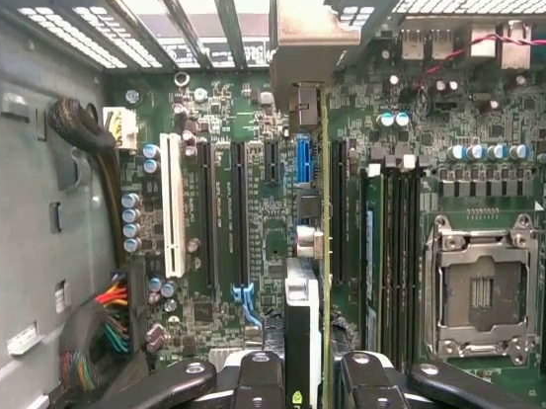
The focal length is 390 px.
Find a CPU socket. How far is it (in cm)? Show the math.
Position in the image: (479, 273)
Opposite edges: (480, 231), (480, 356)
Size in the image = 356 - 231 = 125 px
True size: about 8.3 cm
Depth = focal length * true size / size in the image = 390 * 8.3 / 125 = 25.9 cm
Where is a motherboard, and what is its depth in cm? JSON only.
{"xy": [459, 161], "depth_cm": 24.8}
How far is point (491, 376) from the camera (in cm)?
26.2
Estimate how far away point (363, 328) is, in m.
0.252
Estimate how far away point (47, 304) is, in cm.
17.6
